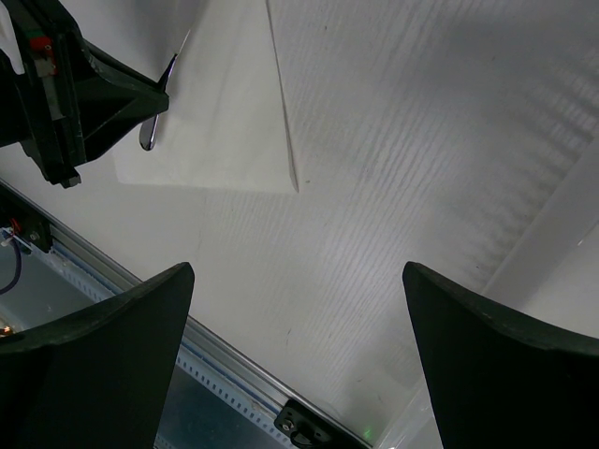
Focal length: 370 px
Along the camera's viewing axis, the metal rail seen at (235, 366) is 455 millimeters out.
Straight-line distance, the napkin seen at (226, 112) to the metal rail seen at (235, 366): 319 millimeters.
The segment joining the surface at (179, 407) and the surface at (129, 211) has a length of 387 millimeters.
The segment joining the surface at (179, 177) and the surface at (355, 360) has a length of 235 millimeters.
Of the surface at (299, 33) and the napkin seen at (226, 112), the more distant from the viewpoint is the napkin seen at (226, 112).
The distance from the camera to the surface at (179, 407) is 614 millimeters.
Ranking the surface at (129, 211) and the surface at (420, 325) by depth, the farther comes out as the surface at (129, 211).
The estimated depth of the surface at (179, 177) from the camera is 330 millimeters.
